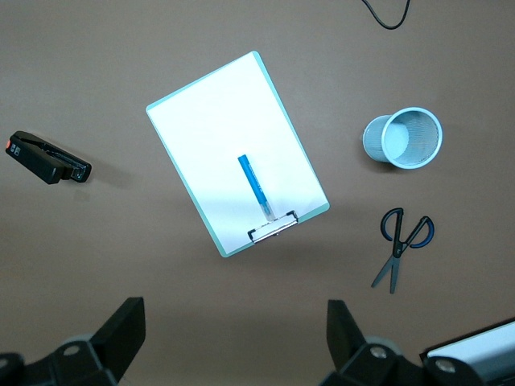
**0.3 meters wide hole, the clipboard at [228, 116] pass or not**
yep

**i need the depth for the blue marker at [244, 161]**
about 0.551 meters

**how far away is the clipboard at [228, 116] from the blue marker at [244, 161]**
about 0.085 meters

